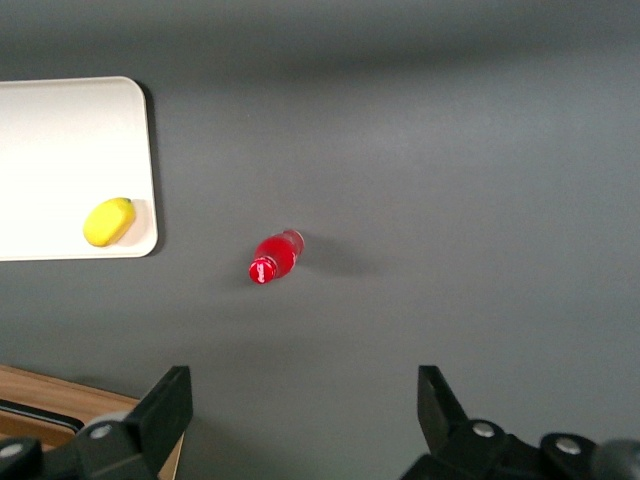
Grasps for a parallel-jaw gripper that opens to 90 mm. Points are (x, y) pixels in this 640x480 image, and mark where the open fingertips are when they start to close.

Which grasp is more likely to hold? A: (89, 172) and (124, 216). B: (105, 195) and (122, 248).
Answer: B

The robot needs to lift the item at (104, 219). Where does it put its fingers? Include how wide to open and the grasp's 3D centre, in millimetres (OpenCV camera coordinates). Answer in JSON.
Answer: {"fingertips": [[96, 199], [131, 243]], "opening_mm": 81, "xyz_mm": [-316, -29, 574]}

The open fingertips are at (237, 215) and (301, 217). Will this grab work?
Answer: No

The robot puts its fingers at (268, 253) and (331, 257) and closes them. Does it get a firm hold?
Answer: No

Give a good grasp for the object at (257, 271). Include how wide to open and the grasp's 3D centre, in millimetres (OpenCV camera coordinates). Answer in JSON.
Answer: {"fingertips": [[258, 235], [281, 292]], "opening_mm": 70, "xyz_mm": [-62, 27, 439]}

